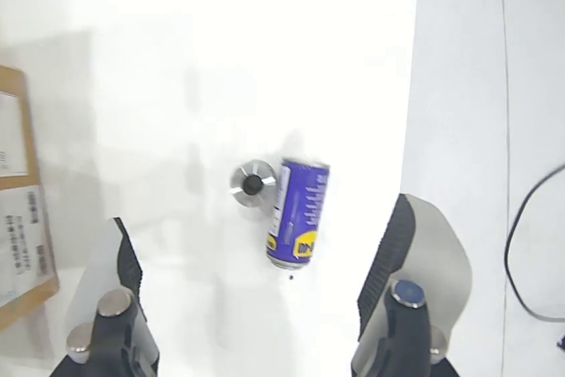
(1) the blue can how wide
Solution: Looks like 4.1 centimeters.
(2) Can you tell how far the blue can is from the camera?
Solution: Depth: 27.5 centimeters.
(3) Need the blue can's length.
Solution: close to 9.6 centimeters
